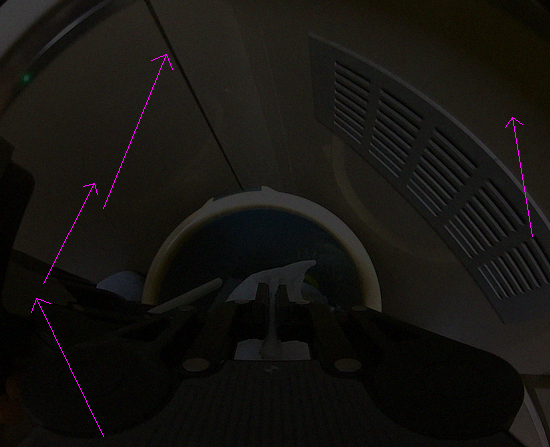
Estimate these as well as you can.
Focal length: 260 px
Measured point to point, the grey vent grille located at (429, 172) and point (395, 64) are 7.3 cm apart.
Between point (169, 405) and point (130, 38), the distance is 22.9 cm.
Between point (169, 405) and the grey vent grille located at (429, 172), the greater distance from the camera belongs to the grey vent grille located at (429, 172).
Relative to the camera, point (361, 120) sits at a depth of 17.4 cm.
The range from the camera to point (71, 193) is 19.8 cm.
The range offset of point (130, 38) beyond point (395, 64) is 2.5 cm.
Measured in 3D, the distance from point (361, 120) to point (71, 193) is 27.4 cm.
